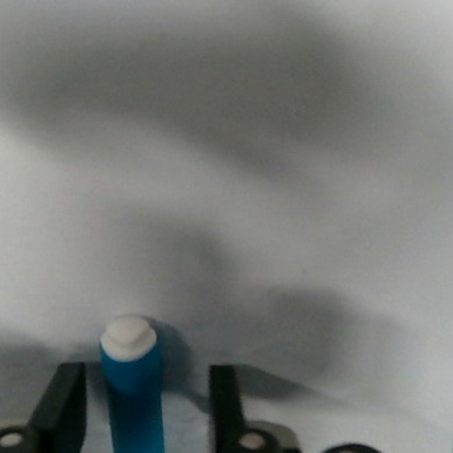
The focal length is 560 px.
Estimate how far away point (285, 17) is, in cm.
12.7
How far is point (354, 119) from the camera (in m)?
0.134
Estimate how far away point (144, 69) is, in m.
0.133
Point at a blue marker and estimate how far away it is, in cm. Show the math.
Location: (138, 425)
Edges: (110, 430), (163, 425)
Span in pixels = sqrt((163 - 110)^2 + (430 - 425)^2) = 53 px
True span: about 1.5 cm
Depth = focal length * true span / span in pixels = 560 * 1.5 / 53 = 15.8 cm
